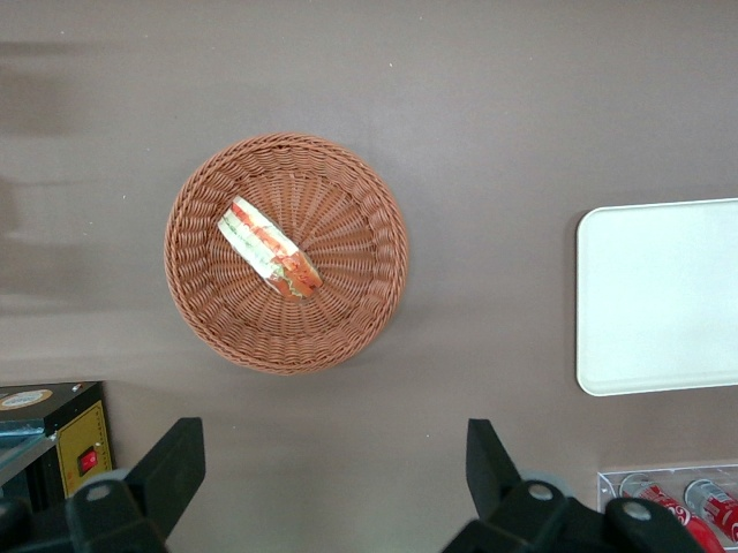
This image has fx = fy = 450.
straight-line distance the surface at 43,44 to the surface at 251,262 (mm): 388
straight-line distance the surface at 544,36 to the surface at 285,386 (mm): 573
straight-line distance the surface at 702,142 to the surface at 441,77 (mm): 360
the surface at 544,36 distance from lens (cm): 56.3
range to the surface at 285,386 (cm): 62.3
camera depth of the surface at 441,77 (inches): 22.3
